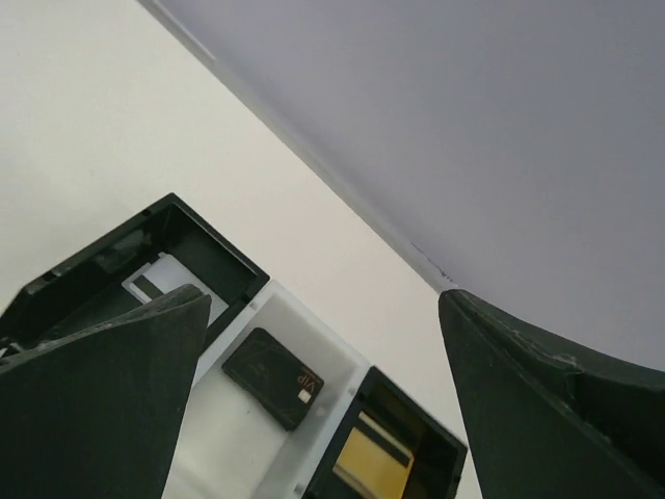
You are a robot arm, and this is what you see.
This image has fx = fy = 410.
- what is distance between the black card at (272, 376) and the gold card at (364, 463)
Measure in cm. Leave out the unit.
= 11.9
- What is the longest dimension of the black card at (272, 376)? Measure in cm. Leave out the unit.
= 8.9
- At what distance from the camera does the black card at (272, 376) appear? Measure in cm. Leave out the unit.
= 38.7
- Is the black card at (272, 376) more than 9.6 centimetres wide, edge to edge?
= no
